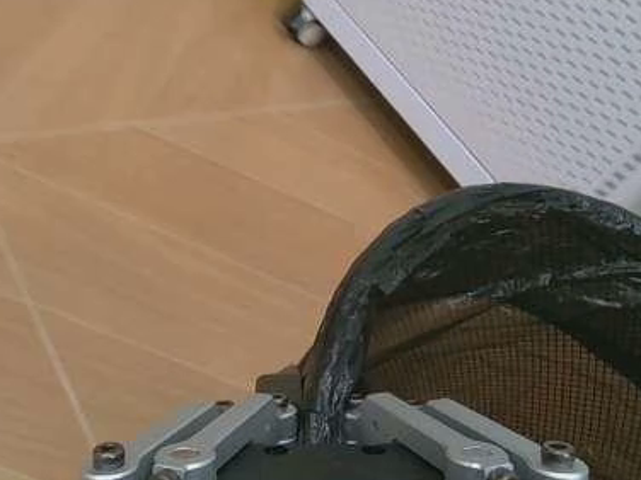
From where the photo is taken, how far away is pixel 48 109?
73.6 cm

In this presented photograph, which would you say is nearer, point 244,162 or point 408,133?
point 244,162

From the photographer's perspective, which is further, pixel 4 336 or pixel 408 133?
pixel 408 133

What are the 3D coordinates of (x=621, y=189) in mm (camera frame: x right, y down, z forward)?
(328, -55, 755)

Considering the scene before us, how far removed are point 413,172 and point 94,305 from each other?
52.2 cm

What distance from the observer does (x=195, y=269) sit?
2.243 ft

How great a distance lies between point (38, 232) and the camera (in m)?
0.627

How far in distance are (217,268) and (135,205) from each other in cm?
11.1

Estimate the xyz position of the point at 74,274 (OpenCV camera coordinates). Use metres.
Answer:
(-0.231, 0.033, 0.616)

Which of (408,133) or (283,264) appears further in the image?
(408,133)

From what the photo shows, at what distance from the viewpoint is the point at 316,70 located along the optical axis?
1031 millimetres

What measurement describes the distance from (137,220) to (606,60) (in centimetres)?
52.2

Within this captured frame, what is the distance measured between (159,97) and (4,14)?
0.218 metres

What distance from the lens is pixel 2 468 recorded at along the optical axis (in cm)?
48.5

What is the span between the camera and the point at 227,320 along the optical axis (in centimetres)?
66.4

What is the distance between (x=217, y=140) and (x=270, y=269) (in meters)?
0.199

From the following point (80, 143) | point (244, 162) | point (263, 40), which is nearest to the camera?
point (80, 143)

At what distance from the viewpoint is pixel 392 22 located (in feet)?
3.011

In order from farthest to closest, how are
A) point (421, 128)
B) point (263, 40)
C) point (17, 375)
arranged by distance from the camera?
1. point (263, 40)
2. point (421, 128)
3. point (17, 375)

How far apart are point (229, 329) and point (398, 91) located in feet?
1.476

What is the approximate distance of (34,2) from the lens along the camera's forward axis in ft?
2.781

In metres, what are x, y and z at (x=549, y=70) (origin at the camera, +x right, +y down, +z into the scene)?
(0.257, -0.191, 0.772)

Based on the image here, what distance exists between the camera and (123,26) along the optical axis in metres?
0.895
